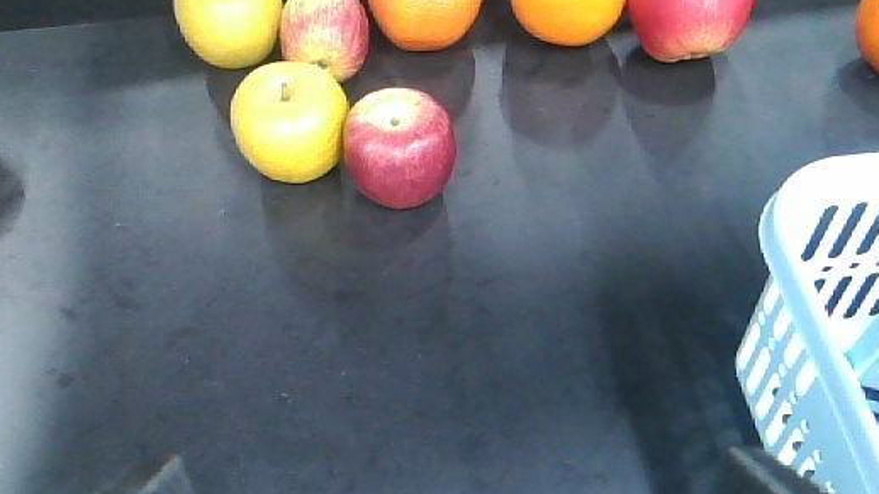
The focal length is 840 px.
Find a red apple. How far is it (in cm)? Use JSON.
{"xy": [326, 24], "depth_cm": 61.9}
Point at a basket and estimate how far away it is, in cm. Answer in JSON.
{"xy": [845, 369], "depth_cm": 33.9}
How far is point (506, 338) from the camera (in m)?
0.530
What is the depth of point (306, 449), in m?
0.486
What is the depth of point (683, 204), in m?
0.595
